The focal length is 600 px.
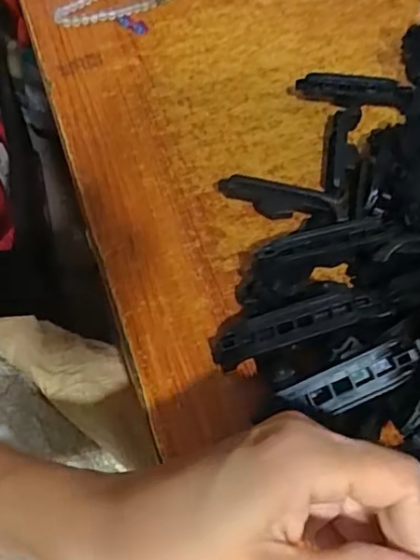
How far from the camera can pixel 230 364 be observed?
0.949 ft

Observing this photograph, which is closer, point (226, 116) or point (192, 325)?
point (192, 325)

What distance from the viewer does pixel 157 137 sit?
38.4 cm

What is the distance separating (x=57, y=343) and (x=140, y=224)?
0.096 m

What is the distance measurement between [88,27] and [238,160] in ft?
0.574

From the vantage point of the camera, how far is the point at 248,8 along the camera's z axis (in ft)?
1.537

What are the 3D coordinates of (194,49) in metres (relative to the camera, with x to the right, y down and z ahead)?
(-0.011, -0.169, 0.437)

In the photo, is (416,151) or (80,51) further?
(80,51)

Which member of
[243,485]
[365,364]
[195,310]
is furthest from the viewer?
[195,310]

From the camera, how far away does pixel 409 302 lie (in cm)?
28.6

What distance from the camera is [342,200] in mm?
343

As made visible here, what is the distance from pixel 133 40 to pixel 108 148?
0.368 ft

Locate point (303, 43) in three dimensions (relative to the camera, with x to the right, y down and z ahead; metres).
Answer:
(0.069, -0.176, 0.445)

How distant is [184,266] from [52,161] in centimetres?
94.6

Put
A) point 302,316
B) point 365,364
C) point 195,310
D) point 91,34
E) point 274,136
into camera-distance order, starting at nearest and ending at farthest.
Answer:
point 365,364 → point 302,316 → point 195,310 → point 274,136 → point 91,34

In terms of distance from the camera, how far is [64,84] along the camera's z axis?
0.409m

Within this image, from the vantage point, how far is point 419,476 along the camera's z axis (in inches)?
7.57

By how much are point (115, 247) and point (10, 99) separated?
2.507ft

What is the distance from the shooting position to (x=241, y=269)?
1.081 feet

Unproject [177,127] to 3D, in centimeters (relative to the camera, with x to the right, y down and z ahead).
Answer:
(-2.1, -10.0, 38.9)

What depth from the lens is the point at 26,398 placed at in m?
0.380

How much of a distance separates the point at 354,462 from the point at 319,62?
32.6 cm

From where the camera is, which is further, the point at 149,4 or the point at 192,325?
the point at 149,4
